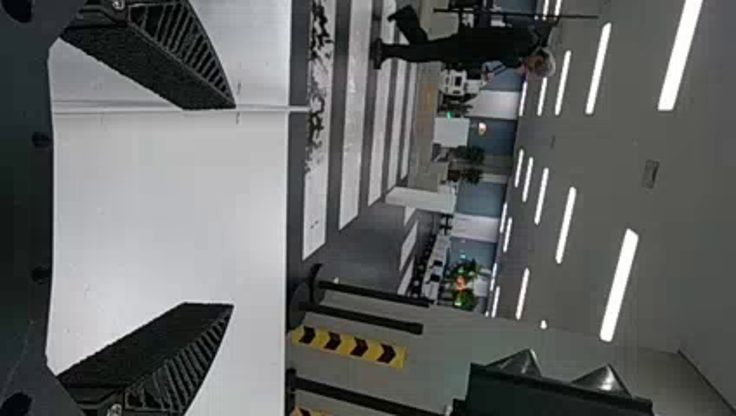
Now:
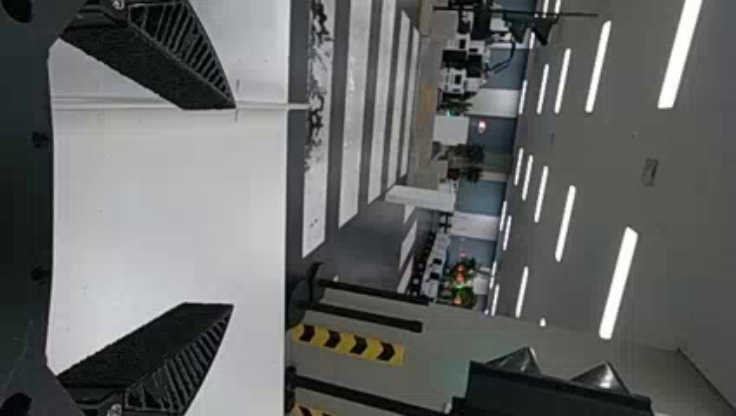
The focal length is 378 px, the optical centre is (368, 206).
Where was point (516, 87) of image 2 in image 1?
[516, 89]
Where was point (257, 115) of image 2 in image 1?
[258, 117]
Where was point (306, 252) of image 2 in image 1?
[307, 253]
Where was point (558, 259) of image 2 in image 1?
[558, 260]
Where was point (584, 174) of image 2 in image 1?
[585, 176]
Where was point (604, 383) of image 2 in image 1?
[605, 386]
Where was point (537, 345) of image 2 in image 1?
[537, 347]
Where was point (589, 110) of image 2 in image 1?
[589, 112]
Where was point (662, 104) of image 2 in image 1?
[662, 106]
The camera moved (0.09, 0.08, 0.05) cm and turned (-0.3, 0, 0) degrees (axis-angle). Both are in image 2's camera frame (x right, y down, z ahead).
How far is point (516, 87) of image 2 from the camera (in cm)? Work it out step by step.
Same point in image 1: (516, 89)
Lens distortion: small
Without the rotation = (516, 89) rotated by (0.3, 0, 0) degrees = (516, 87)
Parallax in x = 516 - 516 = 0 px, too small to triangulate
Depth by eye ≈ 1282.1 cm
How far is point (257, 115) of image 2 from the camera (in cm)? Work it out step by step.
Same point in image 1: (258, 117)
Lens distortion: small
Without the rotation = (258, 117) rotated by (0.3, 0, 0) degrees = (258, 115)
Parallax in x = 258 - 257 = 1 px, too small to triangulate
Depth by eye ≈ 53.5 cm
